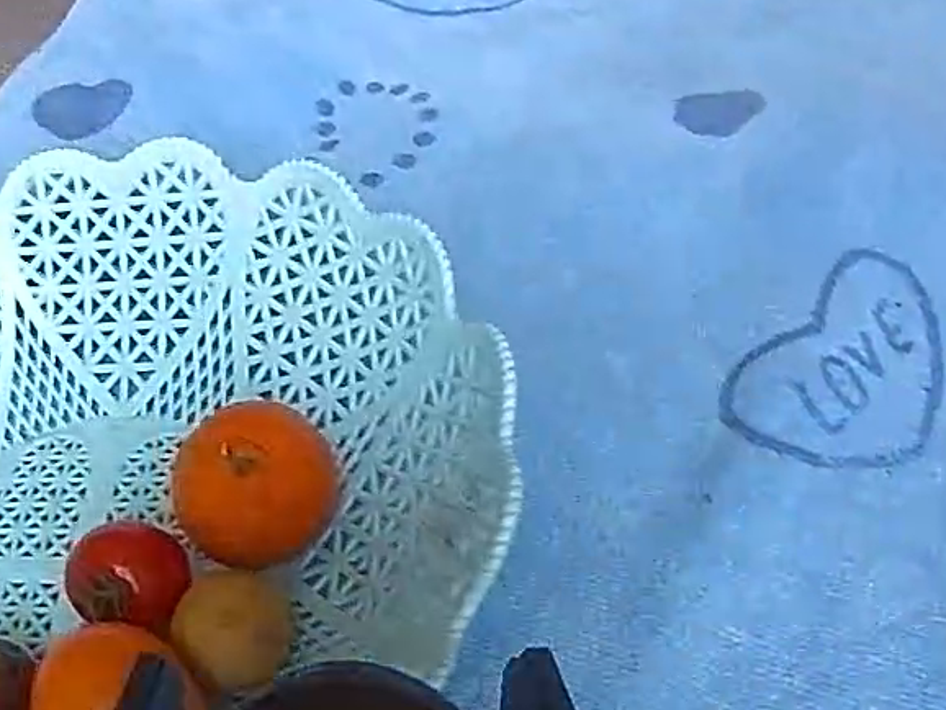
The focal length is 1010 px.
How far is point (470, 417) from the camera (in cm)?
21.3
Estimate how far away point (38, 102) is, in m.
0.34
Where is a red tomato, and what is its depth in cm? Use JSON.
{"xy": [128, 571], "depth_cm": 21.6}
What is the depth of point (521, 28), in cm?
38.9
